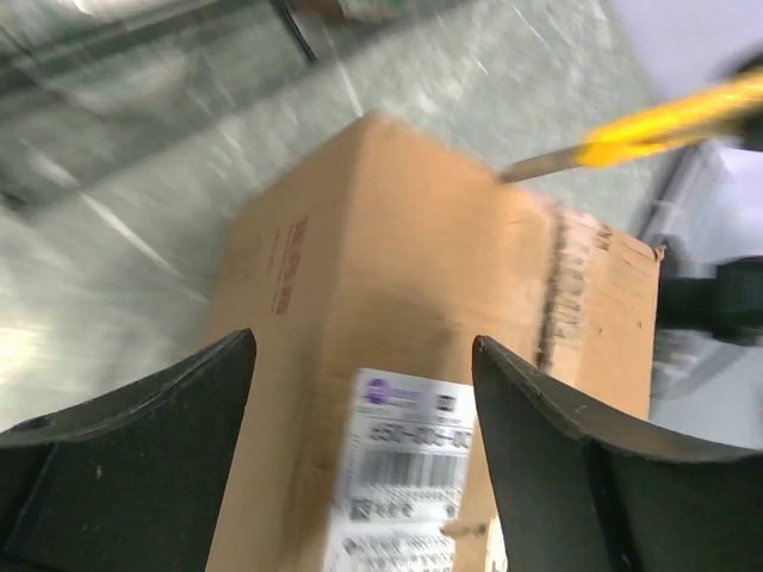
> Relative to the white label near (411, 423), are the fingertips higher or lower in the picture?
Higher
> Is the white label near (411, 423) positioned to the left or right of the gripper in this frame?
Right
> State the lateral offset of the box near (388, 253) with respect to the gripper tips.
8mm right
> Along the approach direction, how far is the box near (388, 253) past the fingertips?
Around 27mm
